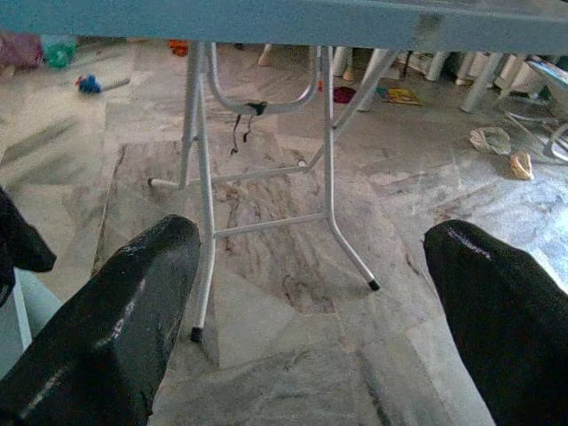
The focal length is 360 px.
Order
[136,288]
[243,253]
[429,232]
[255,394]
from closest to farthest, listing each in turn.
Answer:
[136,288] → [429,232] → [255,394] → [243,253]

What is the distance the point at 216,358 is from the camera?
0.80m

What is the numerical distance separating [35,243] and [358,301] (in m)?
0.74

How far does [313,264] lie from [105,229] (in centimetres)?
60.0

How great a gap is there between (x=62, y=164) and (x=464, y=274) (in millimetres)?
1372

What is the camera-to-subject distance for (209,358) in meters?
0.80

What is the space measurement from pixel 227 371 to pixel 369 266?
19.43 inches

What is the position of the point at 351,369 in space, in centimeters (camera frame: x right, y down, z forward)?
(15.2, 36.8, 82.1)

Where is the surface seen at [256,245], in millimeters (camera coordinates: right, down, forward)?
(-84, 105, 1043)

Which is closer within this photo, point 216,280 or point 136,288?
point 136,288

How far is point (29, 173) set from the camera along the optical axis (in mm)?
1142

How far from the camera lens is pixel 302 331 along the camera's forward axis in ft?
2.86

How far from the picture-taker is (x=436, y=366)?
2.798ft

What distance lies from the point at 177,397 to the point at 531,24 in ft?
2.82

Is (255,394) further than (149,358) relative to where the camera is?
Yes

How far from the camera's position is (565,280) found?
111.7 centimetres

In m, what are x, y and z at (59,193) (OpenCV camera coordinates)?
(-0.694, -0.051, 1.095)

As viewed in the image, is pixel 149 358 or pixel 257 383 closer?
pixel 149 358

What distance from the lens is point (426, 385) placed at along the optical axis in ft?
2.69

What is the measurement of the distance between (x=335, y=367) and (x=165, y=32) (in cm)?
76.0

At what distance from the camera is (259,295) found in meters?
0.92

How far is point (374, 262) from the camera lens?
3.477 ft

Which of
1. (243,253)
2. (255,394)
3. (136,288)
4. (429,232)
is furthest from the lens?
(243,253)
